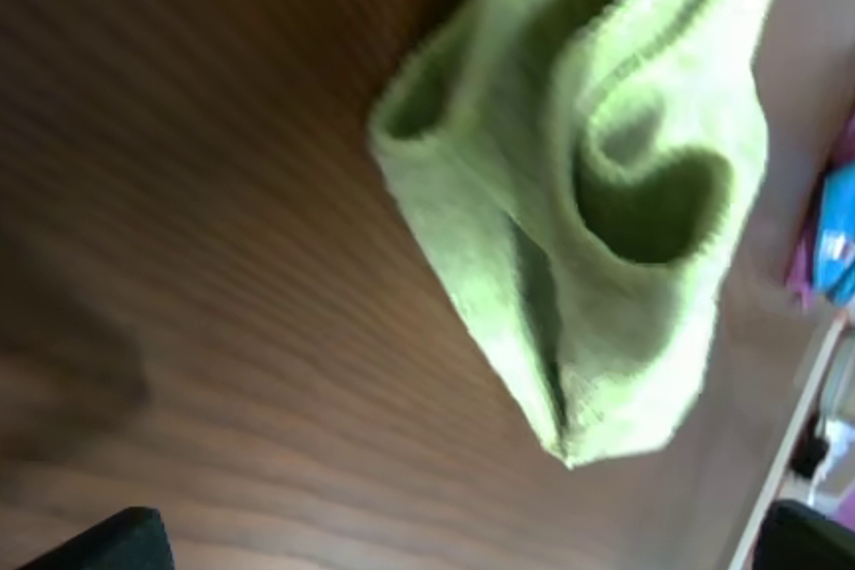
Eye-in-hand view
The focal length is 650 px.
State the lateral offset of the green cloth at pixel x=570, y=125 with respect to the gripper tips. 23 mm right
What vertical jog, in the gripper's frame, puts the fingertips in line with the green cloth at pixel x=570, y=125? 50 mm up
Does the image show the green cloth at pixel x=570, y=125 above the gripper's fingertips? yes
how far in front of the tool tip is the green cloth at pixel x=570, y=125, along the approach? ~50 mm
